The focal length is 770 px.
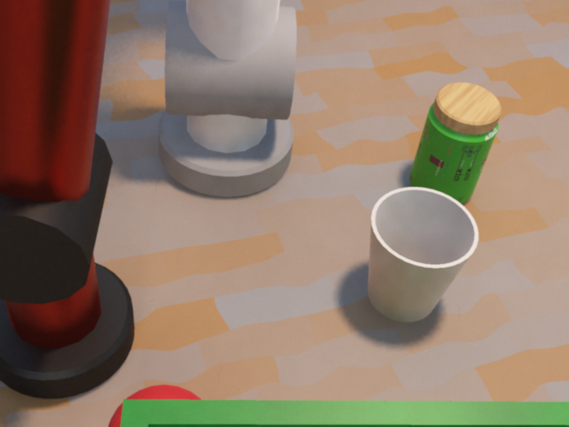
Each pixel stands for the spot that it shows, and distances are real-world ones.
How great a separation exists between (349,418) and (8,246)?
23.6 centimetres

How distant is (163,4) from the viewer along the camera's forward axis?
94.9 cm

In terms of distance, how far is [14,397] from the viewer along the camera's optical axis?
22.59 inches

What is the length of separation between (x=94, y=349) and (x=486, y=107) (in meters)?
0.398

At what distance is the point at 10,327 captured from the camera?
574mm

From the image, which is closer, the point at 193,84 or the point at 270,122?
the point at 193,84

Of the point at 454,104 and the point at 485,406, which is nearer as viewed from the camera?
the point at 485,406

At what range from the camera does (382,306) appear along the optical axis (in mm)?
649

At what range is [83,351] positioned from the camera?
0.566 meters

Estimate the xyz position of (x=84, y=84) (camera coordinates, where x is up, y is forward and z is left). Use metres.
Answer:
(0.068, 0.404, 0.106)

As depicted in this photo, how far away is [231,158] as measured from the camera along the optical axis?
0.722 meters

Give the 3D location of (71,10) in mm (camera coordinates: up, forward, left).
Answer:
(96, 362, 101)

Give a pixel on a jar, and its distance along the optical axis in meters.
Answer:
(456, 140), 0.688 meters

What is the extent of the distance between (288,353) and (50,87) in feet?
1.037

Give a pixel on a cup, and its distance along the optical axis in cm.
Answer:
(418,239), 66.8 cm

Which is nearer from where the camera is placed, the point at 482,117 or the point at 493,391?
the point at 493,391

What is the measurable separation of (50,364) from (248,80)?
280 millimetres

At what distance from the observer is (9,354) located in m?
0.559

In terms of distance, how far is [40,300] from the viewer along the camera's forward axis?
49.8 cm
